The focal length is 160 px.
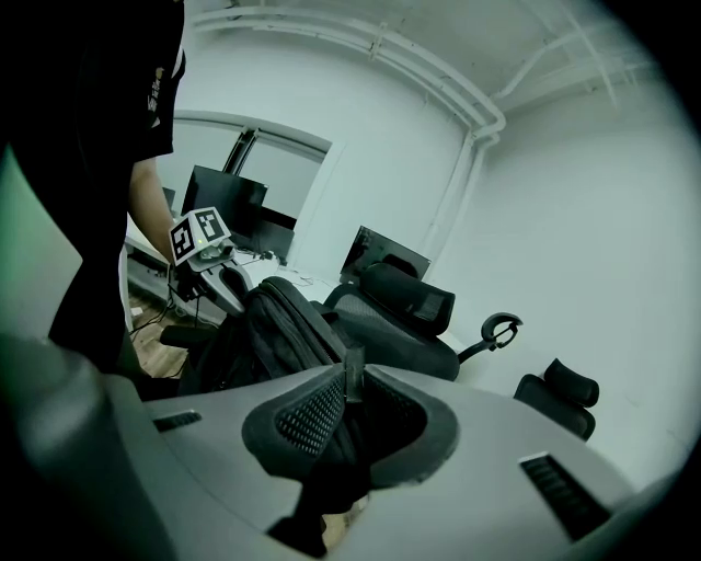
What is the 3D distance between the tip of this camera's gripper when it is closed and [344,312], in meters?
0.503

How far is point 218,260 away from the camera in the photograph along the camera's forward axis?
248 mm

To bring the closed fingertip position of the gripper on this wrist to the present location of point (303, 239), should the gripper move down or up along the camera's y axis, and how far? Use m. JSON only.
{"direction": "up", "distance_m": 0.398}

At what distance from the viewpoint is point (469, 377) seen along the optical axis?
106.1 centimetres

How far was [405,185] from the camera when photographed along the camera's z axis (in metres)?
1.333

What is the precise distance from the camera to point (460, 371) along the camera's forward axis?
114.0cm

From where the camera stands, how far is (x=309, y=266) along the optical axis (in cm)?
133.8

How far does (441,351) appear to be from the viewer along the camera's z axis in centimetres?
41.9

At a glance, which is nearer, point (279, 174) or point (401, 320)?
point (401, 320)

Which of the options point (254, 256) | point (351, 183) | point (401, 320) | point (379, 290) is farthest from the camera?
point (351, 183)

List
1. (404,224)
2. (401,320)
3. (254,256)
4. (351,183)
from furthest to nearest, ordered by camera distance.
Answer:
(404,224)
(351,183)
(254,256)
(401,320)

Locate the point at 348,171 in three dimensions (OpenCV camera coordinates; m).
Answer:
(-0.036, -0.906, 1.205)

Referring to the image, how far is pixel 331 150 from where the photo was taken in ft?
3.708

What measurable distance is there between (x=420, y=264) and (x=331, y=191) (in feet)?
3.012

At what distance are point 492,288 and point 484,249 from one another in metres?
0.372

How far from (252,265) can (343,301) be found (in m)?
0.619

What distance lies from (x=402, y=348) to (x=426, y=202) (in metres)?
1.465

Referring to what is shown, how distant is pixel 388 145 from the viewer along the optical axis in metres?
1.202

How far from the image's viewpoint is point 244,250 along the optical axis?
108.8 centimetres

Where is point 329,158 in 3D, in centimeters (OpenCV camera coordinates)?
(-19.4, -99.9, 114.5)

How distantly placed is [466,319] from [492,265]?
507 millimetres

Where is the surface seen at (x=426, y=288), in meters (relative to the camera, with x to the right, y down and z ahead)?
(0.263, 0.022, 0.567)

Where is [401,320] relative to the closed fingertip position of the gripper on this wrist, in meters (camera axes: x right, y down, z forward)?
(0.169, 0.075, 0.434)

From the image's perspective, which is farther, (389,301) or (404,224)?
(404,224)

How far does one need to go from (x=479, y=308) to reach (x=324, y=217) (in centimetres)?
146.2

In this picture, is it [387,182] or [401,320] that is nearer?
[401,320]

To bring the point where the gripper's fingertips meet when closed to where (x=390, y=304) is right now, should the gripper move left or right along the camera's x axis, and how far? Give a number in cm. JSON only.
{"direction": "right", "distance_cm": 14.0}
